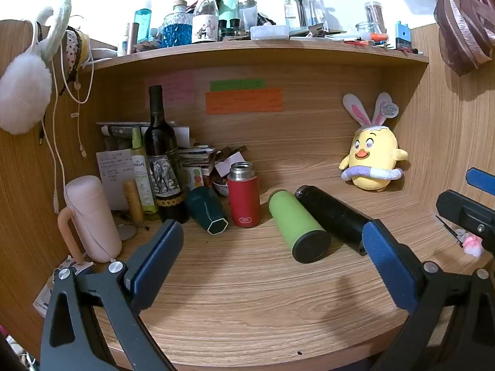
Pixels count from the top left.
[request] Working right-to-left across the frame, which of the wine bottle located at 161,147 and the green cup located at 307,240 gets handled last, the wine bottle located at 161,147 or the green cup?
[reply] The wine bottle.
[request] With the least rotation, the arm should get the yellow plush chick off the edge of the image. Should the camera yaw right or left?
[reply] Left.
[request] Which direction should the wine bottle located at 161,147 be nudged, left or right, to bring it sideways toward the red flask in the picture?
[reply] Right.
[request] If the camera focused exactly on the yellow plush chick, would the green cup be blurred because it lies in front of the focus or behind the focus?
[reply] In front of the focus.
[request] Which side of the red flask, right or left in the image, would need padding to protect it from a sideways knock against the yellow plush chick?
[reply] Right.
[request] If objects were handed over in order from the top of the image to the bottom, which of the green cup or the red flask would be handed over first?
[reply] The red flask.
